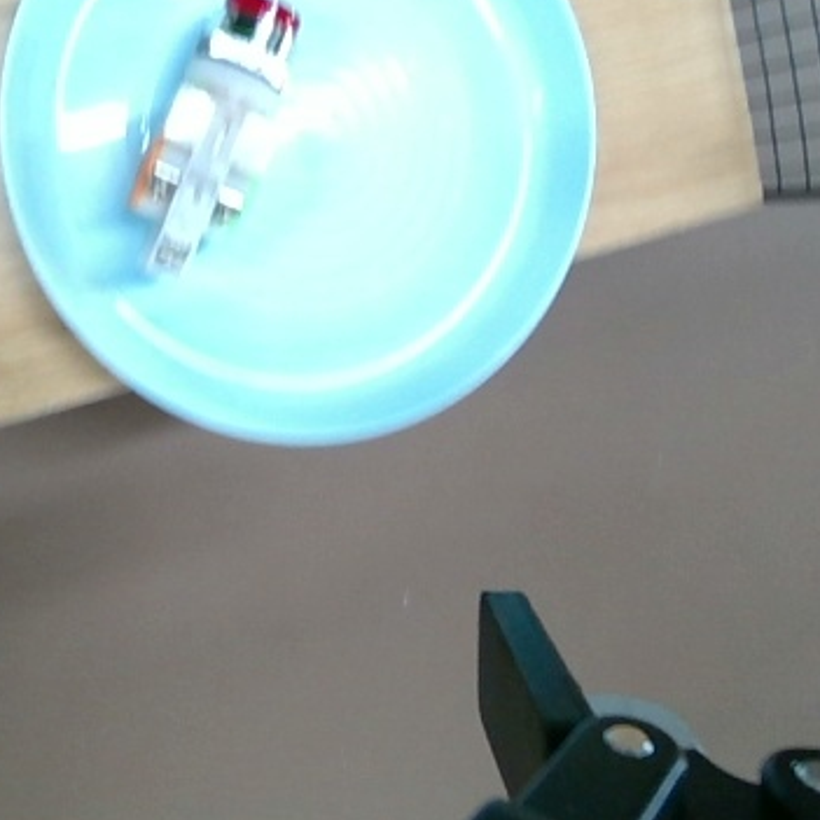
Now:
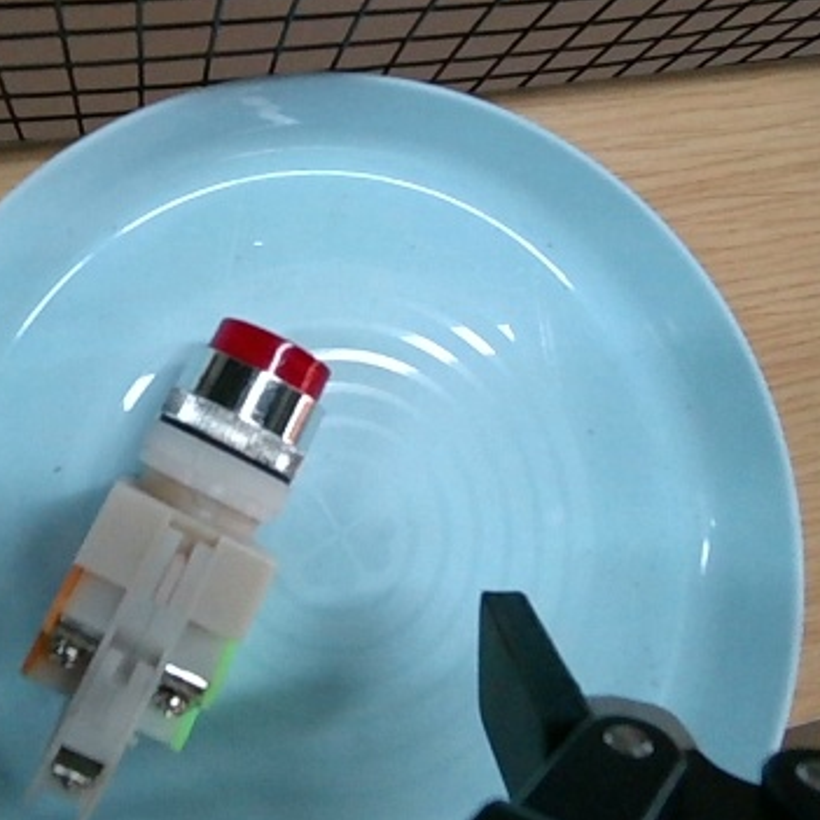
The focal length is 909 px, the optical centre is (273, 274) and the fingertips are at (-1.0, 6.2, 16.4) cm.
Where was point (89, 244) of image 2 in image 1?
out of view
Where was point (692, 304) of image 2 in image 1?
out of view
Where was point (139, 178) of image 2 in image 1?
out of view
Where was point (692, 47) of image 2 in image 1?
out of view
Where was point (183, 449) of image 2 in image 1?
[216, 70]
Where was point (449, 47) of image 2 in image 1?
out of view
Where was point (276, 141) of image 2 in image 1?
out of view
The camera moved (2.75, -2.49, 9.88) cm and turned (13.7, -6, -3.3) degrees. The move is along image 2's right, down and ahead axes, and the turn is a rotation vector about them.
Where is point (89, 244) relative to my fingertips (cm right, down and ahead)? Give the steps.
Match in image 1: out of view, so can't triangulate
Estimated depth ≈ 18.1 cm
Right of the camera = (x − centre x) × depth ÷ focal length = (89 − 273) × 18.1 ÷ 909 = -3.7 cm
Down from the camera = (y − centre y) × depth ÷ focal length = (244 − 274) × 18.1 ÷ 909 = -0.6 cm
Offset = (right, down, depth) − fingertips = (-3.7, -0.6, 18.1) − (-1.0, 6.2, 16.4) = (-2.7, -6.8, 1.7) cm
Is that point where the fingertips would close? no
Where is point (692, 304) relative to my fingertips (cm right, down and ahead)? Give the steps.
Match in image 1: out of view, so can't triangulate
Estimated depth ≈ 19.0 cm
Right of the camera = (x − centre x) × depth ÷ focal length = (692 − 273) × 19.0 ÷ 909 = 8.8 cm
Down from the camera = (y − centre y) × depth ÷ focal length = (304 − 274) × 19.0 ÷ 909 = 0.6 cm
Offset = (right, down, depth) − fingertips = (8.8, 0.6, 19.0) − (-1.0, 6.2, 16.4) = (9.8, -5.6, 2.6) cm
Is that point where the fingertips would close? no
